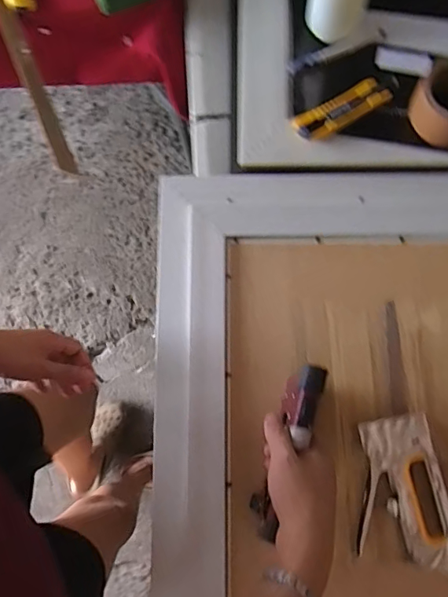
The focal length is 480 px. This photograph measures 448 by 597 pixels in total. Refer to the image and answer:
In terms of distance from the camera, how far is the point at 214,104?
0.68m

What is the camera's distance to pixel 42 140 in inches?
57.91

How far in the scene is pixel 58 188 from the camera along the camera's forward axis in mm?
1419

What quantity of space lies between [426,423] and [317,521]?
21.5 centimetres

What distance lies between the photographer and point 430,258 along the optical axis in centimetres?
59.1

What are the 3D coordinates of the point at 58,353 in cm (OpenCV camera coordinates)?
(-19.2, 6.5, 55.7)

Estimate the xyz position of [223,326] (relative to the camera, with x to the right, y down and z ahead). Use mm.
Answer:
(0, 35, 585)

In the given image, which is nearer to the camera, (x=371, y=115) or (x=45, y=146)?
(x=371, y=115)

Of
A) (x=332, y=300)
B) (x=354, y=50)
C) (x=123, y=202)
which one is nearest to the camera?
(x=332, y=300)

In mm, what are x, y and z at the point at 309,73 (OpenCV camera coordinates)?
(113, -297, 640)

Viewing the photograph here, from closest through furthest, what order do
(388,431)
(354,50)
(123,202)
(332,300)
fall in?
(388,431)
(332,300)
(354,50)
(123,202)

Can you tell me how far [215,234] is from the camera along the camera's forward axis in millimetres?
602

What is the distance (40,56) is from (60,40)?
0.04 meters

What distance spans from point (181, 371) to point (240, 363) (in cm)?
7.3

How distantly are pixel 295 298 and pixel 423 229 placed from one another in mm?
186

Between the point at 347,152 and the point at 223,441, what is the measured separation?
0.39 metres

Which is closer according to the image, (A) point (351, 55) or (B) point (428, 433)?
(B) point (428, 433)

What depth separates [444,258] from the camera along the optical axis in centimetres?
59.2

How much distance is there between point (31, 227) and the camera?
1.41m

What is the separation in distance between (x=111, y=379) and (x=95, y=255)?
357 millimetres

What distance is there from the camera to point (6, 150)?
1.47 metres

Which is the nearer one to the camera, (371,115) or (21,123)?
(371,115)

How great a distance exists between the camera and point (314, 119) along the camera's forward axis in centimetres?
60.6
